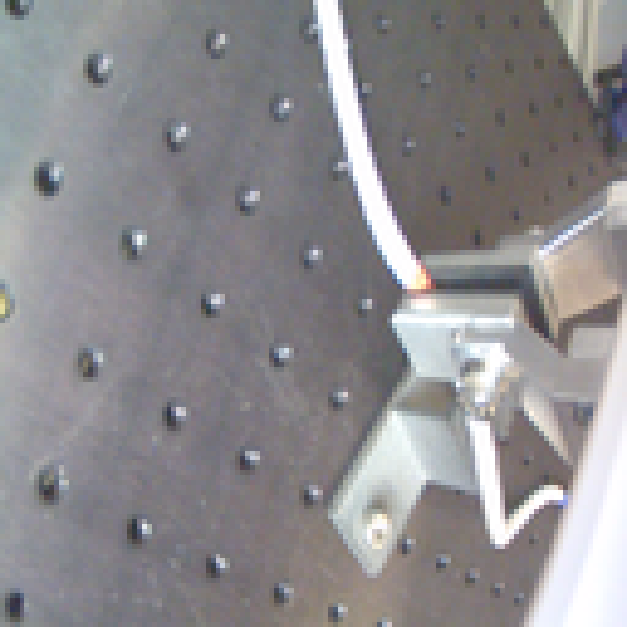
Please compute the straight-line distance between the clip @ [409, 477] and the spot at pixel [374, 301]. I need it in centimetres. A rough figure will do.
5
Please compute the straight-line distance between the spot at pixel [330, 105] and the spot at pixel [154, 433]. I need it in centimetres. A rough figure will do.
9
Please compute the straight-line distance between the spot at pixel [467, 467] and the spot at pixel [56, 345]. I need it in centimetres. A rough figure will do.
12
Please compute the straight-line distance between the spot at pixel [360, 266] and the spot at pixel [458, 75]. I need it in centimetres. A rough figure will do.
8
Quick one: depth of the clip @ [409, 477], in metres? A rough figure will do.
0.17
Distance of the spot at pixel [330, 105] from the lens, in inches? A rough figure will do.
6
